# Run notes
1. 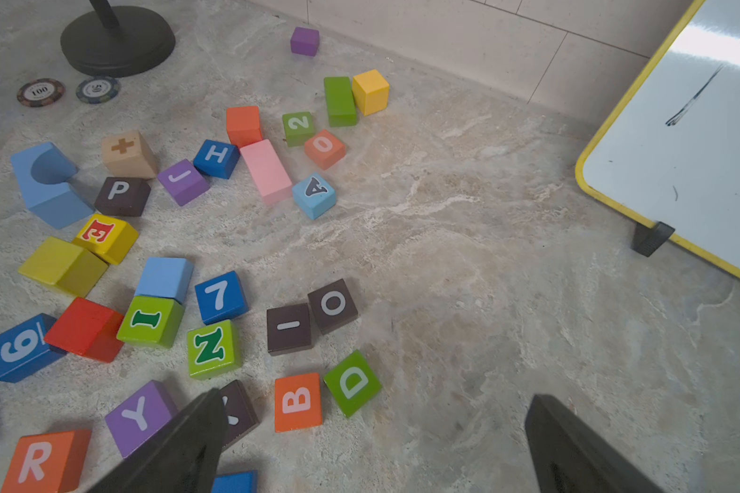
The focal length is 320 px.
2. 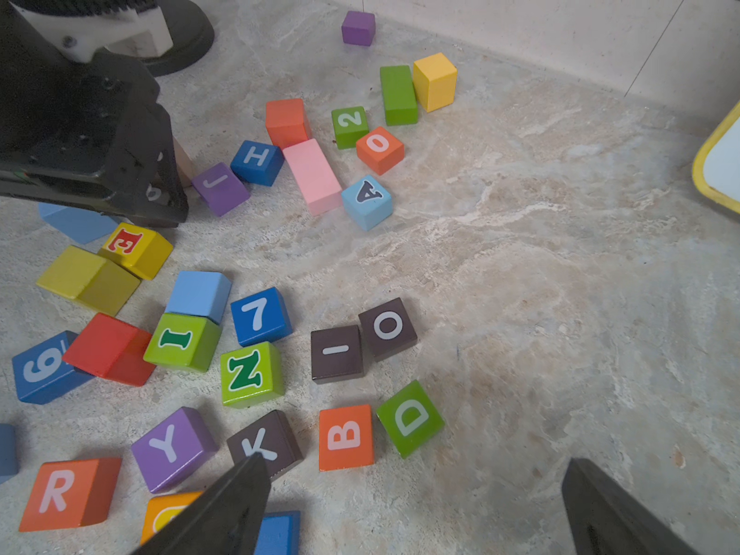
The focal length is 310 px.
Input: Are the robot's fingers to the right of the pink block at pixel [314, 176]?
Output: Yes
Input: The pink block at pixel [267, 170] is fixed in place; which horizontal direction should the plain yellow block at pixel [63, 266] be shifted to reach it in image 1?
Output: right
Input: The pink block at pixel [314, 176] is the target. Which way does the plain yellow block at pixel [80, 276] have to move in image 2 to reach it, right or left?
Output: right
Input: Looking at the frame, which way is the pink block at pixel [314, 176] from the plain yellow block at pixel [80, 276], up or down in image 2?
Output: up
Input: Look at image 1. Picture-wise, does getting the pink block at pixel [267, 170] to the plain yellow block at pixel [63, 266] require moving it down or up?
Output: down
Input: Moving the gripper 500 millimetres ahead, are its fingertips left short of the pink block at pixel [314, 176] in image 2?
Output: No
